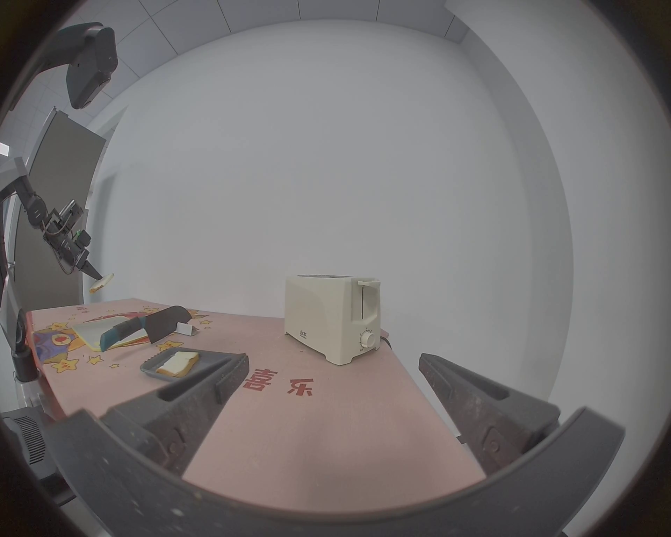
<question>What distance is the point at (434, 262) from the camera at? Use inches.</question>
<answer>25.5 in</answer>
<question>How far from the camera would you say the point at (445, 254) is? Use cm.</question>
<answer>64.9 cm</answer>
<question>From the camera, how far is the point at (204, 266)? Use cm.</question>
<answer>64.4 cm</answer>
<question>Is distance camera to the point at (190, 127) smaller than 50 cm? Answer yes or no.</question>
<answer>no</answer>
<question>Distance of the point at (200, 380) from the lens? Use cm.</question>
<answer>6.2 cm</answer>
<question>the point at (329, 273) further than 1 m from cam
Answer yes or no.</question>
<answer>no</answer>
